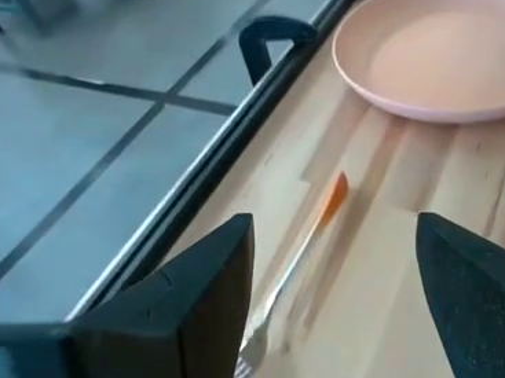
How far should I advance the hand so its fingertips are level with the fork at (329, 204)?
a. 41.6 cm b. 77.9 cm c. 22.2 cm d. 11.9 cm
c
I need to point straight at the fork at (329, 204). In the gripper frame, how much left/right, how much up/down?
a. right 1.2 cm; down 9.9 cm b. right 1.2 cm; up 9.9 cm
a
